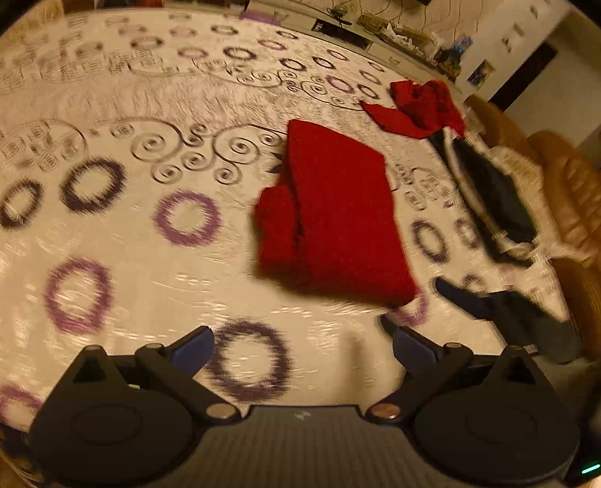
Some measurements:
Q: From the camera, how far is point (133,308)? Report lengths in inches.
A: about 7 inches
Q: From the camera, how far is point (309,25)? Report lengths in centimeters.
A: about 150 centimeters
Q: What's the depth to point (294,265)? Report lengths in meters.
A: about 0.21 meters
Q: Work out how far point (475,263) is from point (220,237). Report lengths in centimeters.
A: about 36 centimeters
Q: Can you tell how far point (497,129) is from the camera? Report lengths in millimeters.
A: about 1201 millimeters
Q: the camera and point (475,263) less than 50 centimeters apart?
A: yep
